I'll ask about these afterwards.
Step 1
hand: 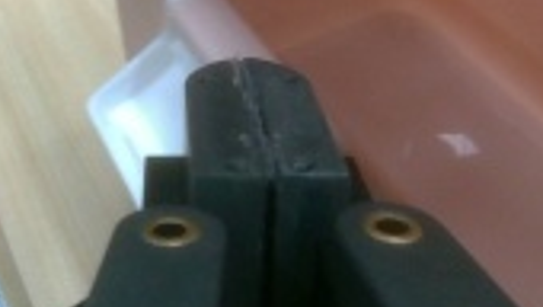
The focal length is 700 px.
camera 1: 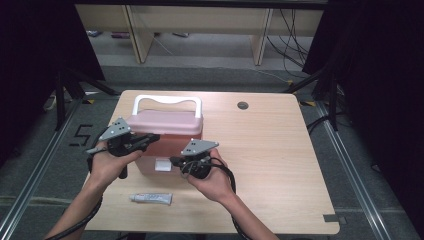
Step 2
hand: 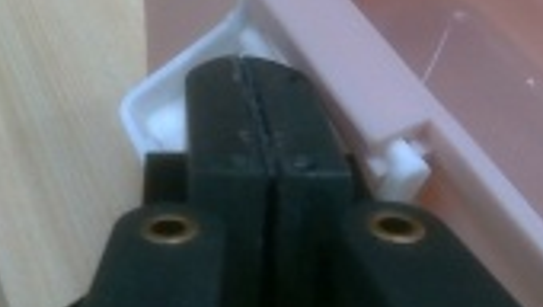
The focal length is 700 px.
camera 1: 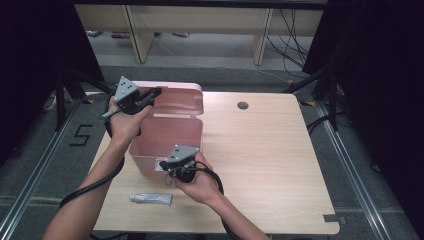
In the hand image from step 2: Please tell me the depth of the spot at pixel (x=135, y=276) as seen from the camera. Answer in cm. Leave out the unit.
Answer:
6.3
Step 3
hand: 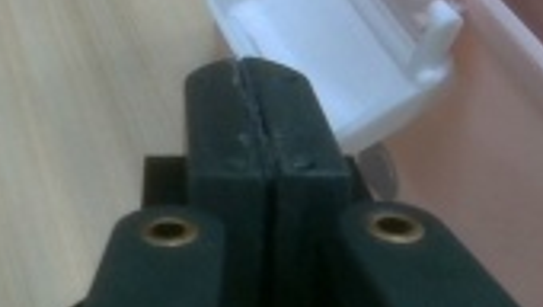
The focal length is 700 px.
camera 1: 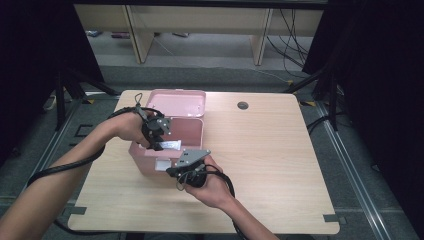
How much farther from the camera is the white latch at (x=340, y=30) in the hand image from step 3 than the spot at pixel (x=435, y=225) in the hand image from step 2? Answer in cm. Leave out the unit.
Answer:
5.7
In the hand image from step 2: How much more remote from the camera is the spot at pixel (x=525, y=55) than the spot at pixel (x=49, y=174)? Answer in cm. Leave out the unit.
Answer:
5.6
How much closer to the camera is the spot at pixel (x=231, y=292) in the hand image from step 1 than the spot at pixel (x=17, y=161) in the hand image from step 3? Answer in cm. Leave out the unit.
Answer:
15.2
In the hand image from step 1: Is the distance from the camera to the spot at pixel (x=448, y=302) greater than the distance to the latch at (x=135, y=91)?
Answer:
nope
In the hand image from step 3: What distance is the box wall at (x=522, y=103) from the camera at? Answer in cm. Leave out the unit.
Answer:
10.8
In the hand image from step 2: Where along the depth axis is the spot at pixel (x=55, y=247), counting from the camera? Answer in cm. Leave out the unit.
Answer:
20.9
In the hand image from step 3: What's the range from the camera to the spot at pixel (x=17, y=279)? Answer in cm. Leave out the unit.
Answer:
20.9
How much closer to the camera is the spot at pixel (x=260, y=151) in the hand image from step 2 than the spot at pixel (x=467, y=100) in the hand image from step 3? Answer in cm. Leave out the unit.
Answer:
4.4
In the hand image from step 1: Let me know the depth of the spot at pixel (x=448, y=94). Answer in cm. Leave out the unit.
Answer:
30.2
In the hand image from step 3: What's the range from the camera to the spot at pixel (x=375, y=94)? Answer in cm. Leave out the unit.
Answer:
12.1
